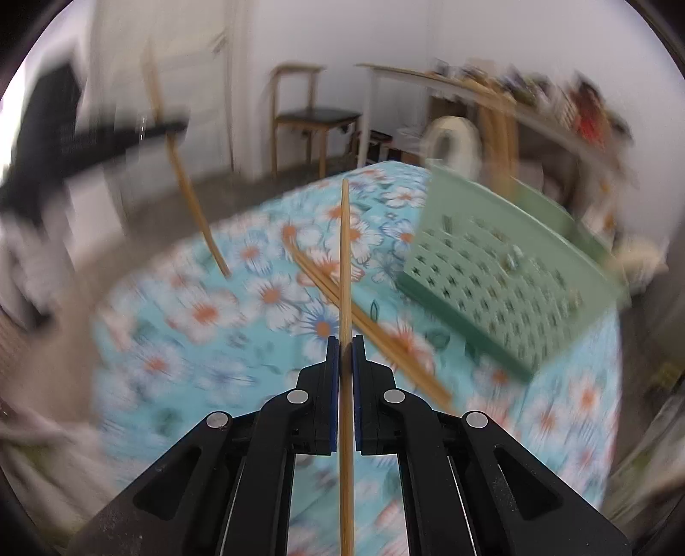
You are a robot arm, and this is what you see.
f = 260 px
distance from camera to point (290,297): 25 cm.
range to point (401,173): 48 cm.
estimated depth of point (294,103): 129 cm.
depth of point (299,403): 7 cm.
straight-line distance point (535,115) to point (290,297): 90 cm.
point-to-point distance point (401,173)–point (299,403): 50 cm.
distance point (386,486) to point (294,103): 170 cm.
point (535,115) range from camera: 55 cm.
